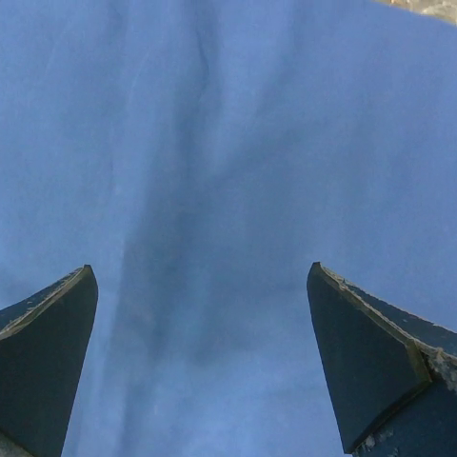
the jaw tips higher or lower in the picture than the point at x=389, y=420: higher
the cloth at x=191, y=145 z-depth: 0.197 meters
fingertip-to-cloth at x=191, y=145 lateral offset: left: 0.005 meters
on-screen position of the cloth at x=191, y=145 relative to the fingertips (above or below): above
